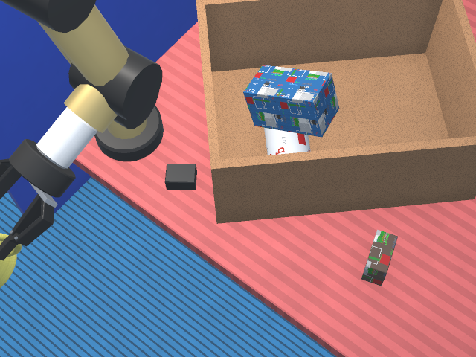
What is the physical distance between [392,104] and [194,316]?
86.5 centimetres

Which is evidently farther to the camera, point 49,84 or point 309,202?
point 49,84

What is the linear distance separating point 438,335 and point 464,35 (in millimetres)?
436

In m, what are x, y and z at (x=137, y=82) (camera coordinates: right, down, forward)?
(-0.129, -0.124, 0.926)

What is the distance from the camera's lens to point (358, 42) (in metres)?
1.207

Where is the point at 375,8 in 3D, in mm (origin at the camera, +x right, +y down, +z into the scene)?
(218, -269, 1137)

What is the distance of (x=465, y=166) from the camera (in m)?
1.015

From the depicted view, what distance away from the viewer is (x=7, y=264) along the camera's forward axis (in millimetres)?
976

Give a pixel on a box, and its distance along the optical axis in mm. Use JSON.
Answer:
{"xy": [292, 100], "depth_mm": 1018}

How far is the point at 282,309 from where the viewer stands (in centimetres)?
103.6

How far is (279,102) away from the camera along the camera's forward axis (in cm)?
103.6

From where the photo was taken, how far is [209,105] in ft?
3.291

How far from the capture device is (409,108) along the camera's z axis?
3.917ft

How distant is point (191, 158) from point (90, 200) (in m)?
0.898

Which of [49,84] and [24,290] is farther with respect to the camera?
[24,290]

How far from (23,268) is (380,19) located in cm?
118.9

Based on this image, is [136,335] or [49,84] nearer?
[49,84]

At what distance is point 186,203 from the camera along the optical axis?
1.121 metres
